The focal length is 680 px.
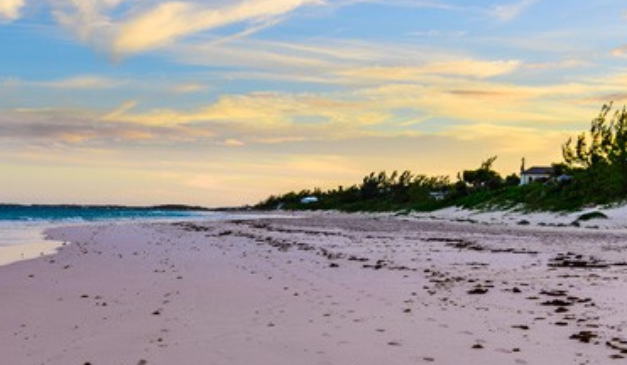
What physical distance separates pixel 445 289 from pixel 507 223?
122 ft

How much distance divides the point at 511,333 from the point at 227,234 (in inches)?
1288

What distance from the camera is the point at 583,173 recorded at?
2457 inches

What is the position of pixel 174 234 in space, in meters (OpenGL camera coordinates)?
(-8.75, -3.25, -41.78)

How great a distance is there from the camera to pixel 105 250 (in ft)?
82.6

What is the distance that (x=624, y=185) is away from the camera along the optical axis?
57340 millimetres

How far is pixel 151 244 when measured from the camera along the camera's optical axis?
30.0m

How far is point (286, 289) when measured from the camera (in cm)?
1334

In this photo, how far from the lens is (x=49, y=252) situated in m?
24.3

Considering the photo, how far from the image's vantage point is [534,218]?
54.7m

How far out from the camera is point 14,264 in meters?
18.9

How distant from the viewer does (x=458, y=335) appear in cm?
896

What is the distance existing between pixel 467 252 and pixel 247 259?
22.8ft

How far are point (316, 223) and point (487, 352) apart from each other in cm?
4962

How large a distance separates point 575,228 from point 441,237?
10163mm

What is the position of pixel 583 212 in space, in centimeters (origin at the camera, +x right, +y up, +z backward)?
(1799, -207, -5244)

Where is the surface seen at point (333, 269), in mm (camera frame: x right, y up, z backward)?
(378, -2160, -17344)
